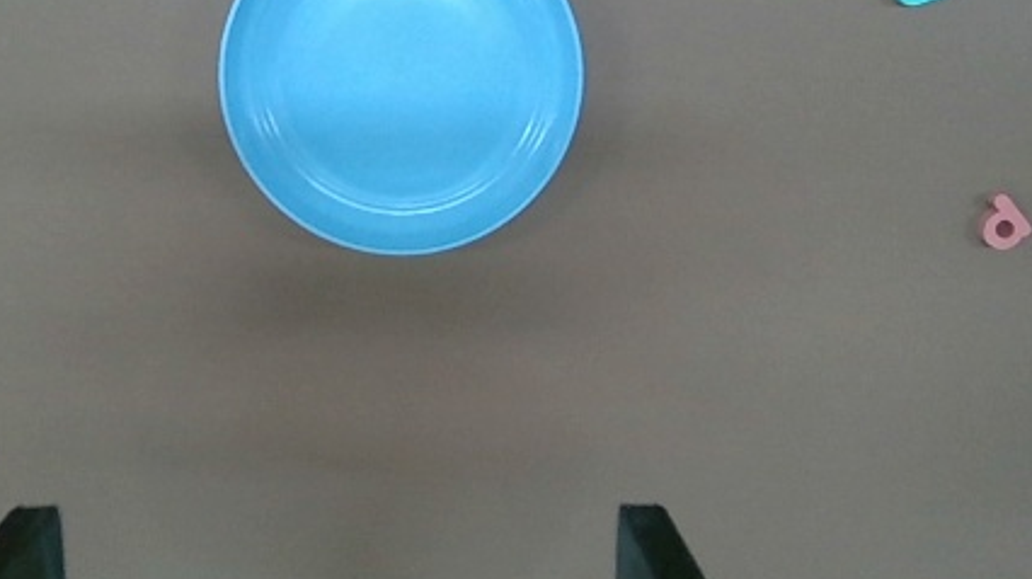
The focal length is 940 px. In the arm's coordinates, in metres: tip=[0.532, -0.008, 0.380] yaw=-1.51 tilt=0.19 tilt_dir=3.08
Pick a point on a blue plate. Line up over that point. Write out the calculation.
Blue plate: pixel (403, 56)
Where the gripper would land: (398, 94)
Gap right in the image ≈ 0.003 m
Gap up in the image ≈ 0.021 m
Image right, in the arm's axes = (cos(yaw), sin(yaw)) = (cos(-1.51), sin(-1.51)) = (0.061, -0.998)
Image up, in the arm's axes = (-sin(yaw), cos(yaw)) = (0.998, 0.061)
Move = gap right × image right + gap up × image up = 0.003 × (0.061, -0.998) + 0.021 × (0.998, 0.061) = (0.021, -0.002) m
New position = tip + move = (0.532, -0.008) + (0.021, -0.002) = (0.553, -0.010) m
Distance to move = √(0.021² + (-0.002)²) = 0.021 m
Lined up already (within 0.02 m)? 0.021 ≥ 0.02, so no
